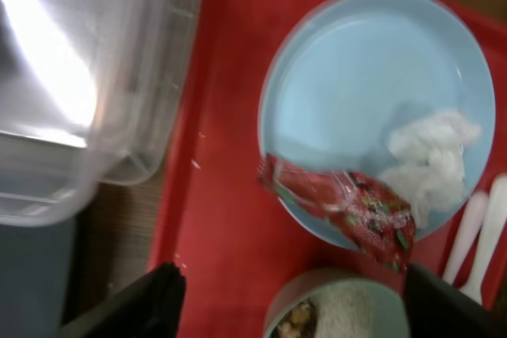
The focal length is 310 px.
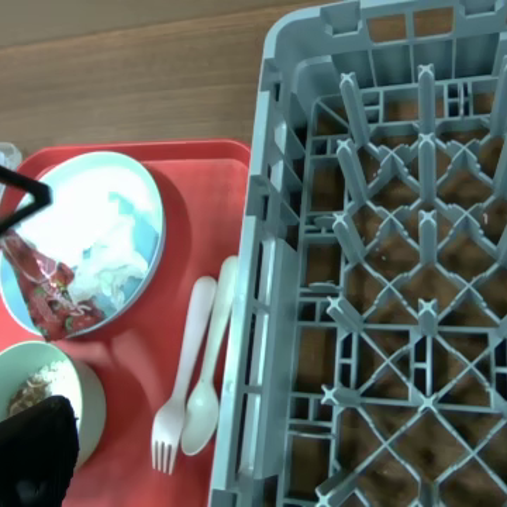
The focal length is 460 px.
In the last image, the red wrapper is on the left.
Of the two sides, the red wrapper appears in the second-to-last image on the right.
